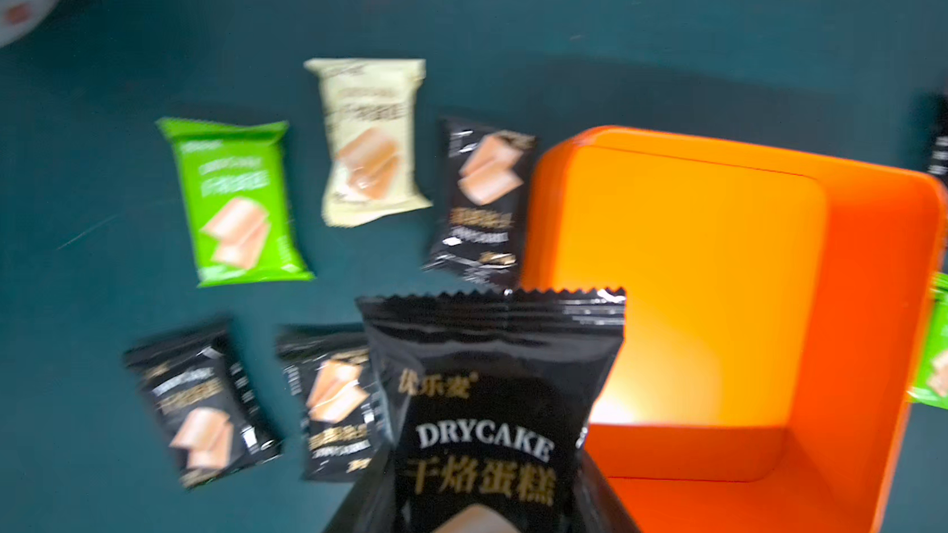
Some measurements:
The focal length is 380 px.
### How long would a straight line from the storage box at pixel (x=771, y=255) to the black cookie packet at pixel (x=195, y=385) be? A rough figure will do.
320 millimeters.

### From the camera, how far is the black cookie packet at pixel (x=195, y=385)? A rough figure will do.
193 millimeters.

### From this vantage point, how far off is the storage box? A rough figure will do.
221 millimeters.

### At what distance from the camera does the green packet at pixel (x=226, y=158) appear? A rough figure will do.
185 millimeters.

